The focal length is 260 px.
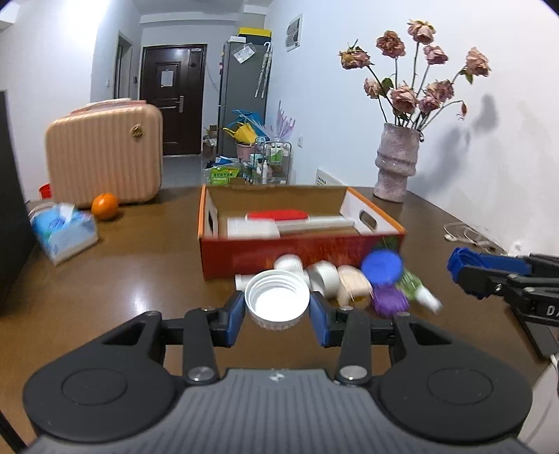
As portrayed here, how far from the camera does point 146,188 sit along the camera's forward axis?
0.548 meters

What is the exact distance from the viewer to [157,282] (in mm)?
336

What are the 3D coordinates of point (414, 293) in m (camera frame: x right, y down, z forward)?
(0.199, 0.089, 0.337)

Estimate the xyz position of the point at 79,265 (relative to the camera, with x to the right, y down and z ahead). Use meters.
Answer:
(-0.328, 0.054, 0.336)

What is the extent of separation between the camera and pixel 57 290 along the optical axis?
27.5 centimetres

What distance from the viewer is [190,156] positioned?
14.613 feet

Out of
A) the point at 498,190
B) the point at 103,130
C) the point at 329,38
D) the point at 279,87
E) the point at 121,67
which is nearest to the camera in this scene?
the point at 103,130

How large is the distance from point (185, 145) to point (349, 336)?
4937 mm

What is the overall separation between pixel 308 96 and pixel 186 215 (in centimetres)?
166.7

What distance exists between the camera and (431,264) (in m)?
0.446

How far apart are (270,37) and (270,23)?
23.6 centimetres

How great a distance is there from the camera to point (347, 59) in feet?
1.556

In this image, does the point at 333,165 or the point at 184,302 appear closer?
the point at 184,302

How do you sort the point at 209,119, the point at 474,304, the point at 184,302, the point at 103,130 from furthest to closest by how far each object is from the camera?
the point at 209,119
the point at 103,130
the point at 474,304
the point at 184,302

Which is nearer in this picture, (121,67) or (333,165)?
(333,165)

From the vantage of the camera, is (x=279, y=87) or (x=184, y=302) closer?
(x=184, y=302)

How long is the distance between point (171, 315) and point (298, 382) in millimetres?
273

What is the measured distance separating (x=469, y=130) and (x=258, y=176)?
1917mm

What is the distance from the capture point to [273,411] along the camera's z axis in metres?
0.046

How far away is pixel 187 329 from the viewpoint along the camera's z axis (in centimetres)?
8.4

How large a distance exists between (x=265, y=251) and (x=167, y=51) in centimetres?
485.5

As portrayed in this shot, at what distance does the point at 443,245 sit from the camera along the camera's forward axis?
0.525 metres

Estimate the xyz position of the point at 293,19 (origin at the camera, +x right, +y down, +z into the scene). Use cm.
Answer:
(14.2, -203.1, 186.3)
